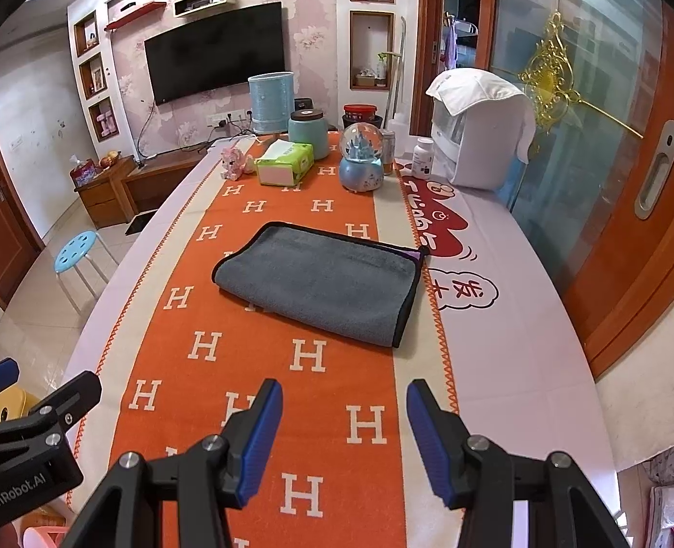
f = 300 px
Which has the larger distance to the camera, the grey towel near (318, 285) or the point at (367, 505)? The grey towel near (318, 285)
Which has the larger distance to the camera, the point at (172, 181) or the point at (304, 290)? The point at (172, 181)
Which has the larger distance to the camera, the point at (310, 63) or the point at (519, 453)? The point at (310, 63)
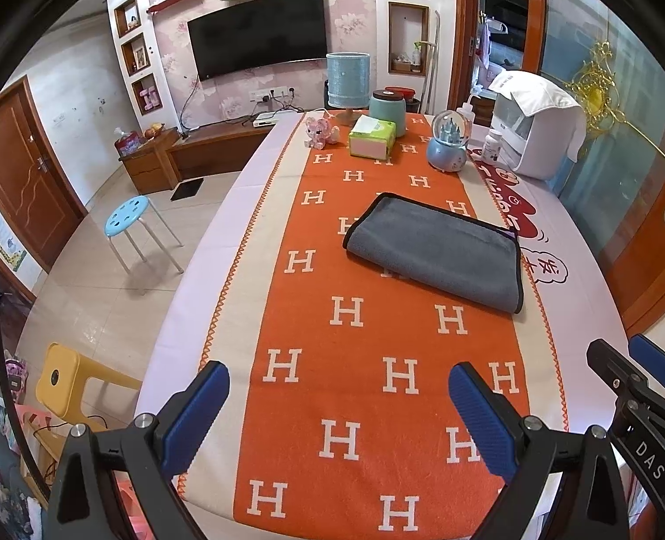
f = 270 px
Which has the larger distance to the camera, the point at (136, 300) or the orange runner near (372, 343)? The point at (136, 300)
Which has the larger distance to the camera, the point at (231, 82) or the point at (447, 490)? The point at (231, 82)
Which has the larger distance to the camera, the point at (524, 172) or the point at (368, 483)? The point at (524, 172)
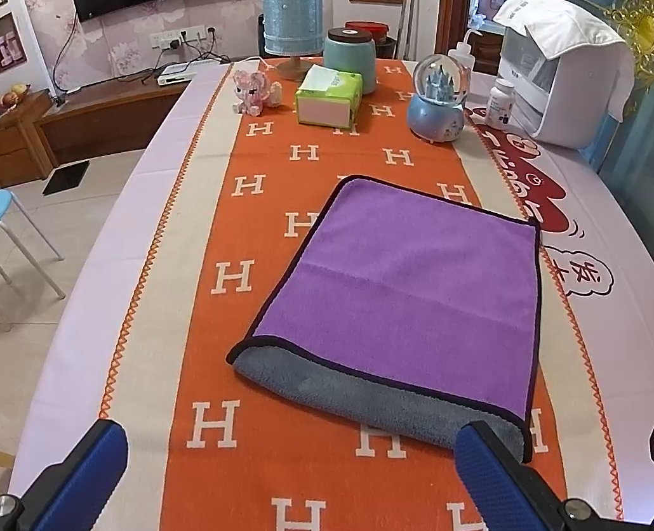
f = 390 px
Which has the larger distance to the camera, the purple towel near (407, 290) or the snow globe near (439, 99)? The snow globe
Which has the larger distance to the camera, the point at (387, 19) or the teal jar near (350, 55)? The point at (387, 19)
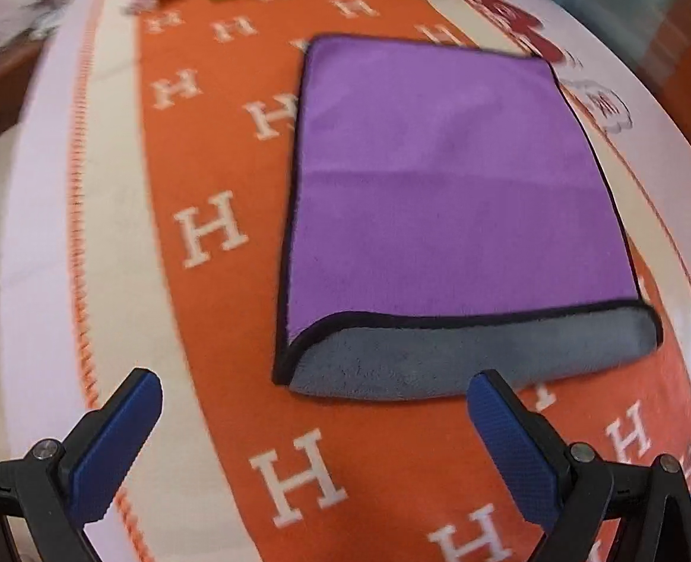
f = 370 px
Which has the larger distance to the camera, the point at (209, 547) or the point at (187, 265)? The point at (187, 265)
